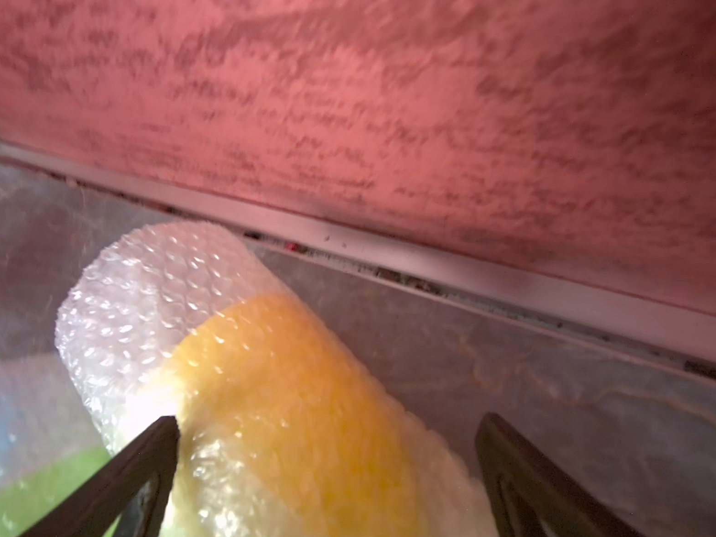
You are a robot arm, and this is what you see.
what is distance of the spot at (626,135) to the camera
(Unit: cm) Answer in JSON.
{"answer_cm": 9.8}
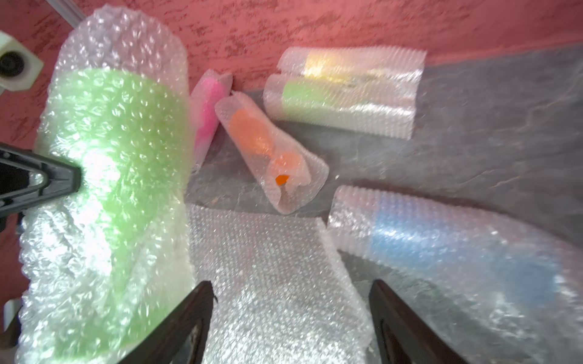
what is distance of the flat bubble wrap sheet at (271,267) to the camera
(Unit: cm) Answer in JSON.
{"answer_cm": 34.6}
